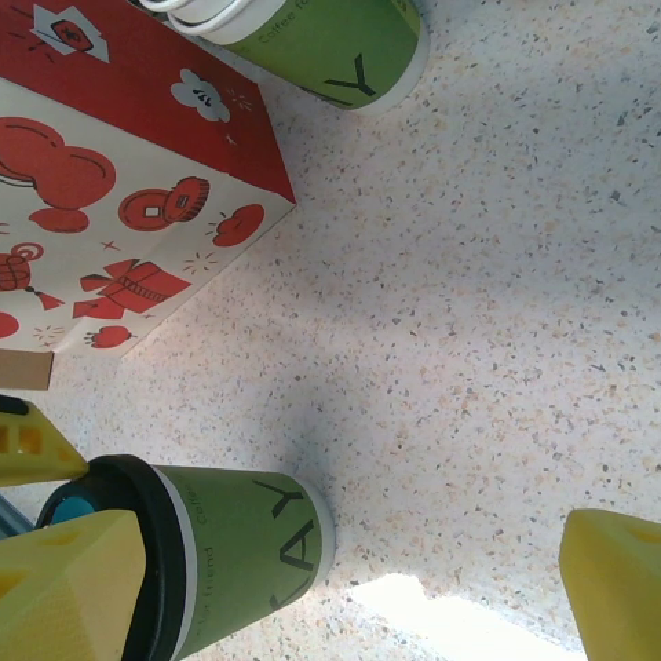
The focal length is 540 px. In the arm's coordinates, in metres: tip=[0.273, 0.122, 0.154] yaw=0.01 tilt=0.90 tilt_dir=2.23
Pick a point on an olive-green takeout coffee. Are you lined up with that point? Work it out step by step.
Olive-green takeout coffee: at (244, 544)
Where the gripper would land if lowered vertically: (583, 488)
Offset right in the picture ≈ -0.115 m
Offset up in the picture ≈ -0.022 m
Picture right, in the arm's axes = (cos(yaw), sin(yaw)) = (cos(0.01), sin(0.01)) = (1.000, 0.010)
Picture up, in the arm's axes = (-sin(yaw), cos(yaw)) = (-0.010, 1.000)
Move = offset right · picture right + offset up · picture up = -0.115 · (1.000, 0.010) + (-0.022) · (-0.010, 1.000) = (-0.115, -0.023) m
New position = tip + move = (0.273, 0.122) + (-0.115, -0.023) = (0.158, 0.099) m
Length of the move = √((-0.115)² + (-0.023)²) = 0.117 m
Lined up (within 0.02 m)? 0.117 ≥ 0.02, so no
